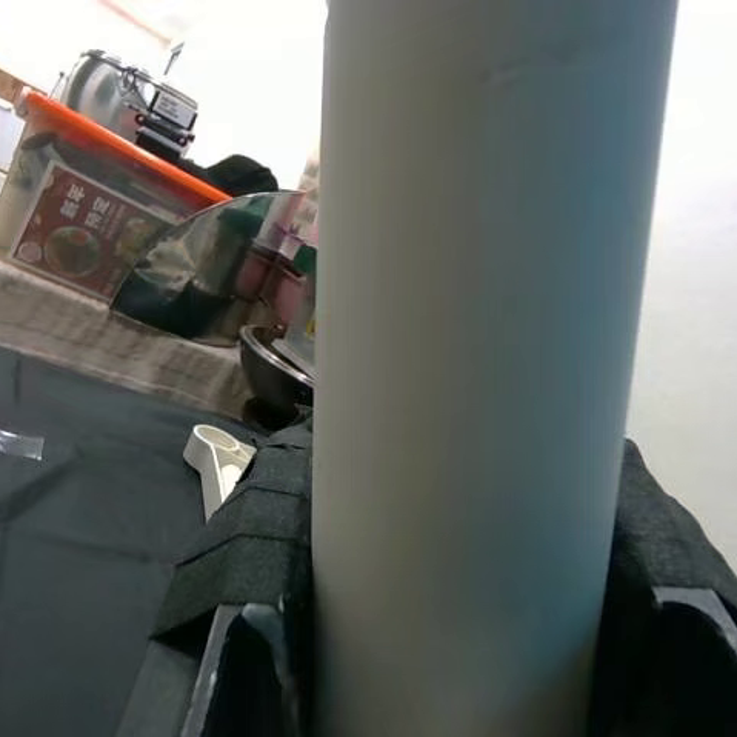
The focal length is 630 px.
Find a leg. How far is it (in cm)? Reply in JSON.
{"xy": [482, 354], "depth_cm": 5.8}
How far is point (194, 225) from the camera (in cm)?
108.5
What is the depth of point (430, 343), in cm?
5.9
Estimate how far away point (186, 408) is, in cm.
79.6
